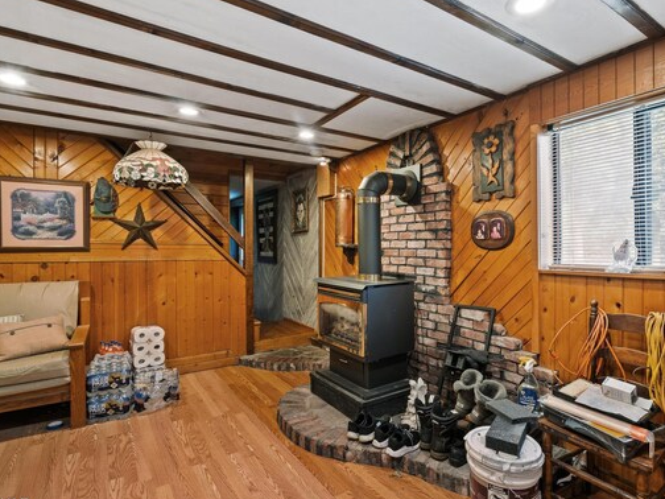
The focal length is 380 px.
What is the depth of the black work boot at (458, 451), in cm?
218.1
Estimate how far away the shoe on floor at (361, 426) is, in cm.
247.3
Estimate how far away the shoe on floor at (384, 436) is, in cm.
238.7
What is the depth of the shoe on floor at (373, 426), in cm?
243.9
